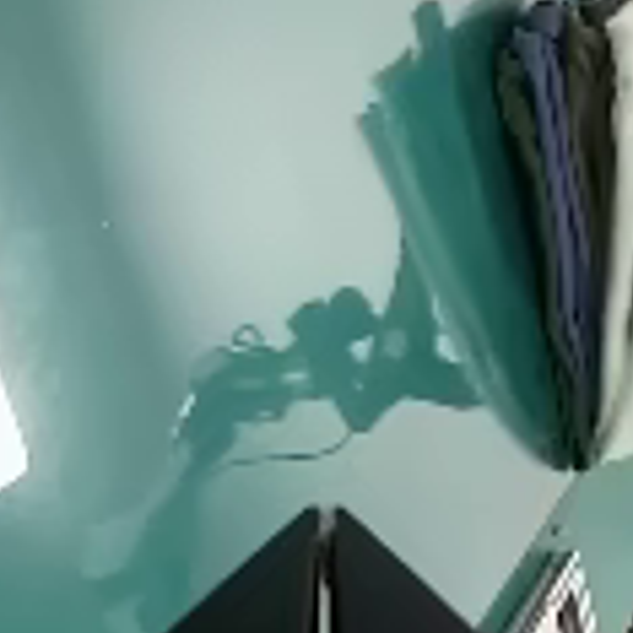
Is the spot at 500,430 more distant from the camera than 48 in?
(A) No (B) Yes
A
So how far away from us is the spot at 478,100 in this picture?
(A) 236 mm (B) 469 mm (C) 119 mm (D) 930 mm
D
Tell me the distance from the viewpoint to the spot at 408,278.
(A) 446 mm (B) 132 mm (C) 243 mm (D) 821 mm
D
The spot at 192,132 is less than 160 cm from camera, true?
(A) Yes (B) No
A
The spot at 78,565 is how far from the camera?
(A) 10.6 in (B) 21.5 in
B
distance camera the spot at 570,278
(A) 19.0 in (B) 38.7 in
B
